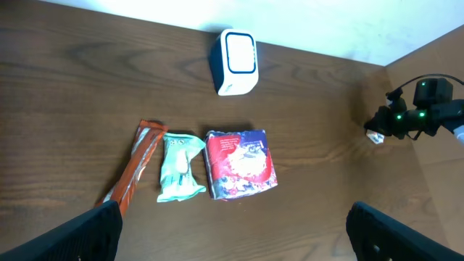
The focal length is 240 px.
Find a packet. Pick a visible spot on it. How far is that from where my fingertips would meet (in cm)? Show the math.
Where the fingertips would meet: at (231, 214), depth: about 9.5 cm
Packet: at (184, 145), depth: about 41.9 cm
Ahead = object depth - fingertip depth = 41.9 - 9.5 = 32.4 cm
Right of the fingertips: about -8.7 cm
Down from the fingertips: about -0.8 cm
Straight-line distance = sqrt(ahead^2 + right^2 + down^2) = sqrt(32.4^2 + (-8.7)^2 + (-0.8)^2) = 33.6 cm
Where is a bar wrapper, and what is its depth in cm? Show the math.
Position in the image: (241, 170)
Edges: (234, 133), (245, 195)
Size in the image = sqrt((245 - 234)^2 + (195 - 133)^2) = 63 px
True size: about 11.8 cm
Depth = focal length * true size / size in the image = 240 * 11.8 / 63 = 45.0 cm
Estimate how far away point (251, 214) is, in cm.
48.6
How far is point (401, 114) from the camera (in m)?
0.605
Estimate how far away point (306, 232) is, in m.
0.540
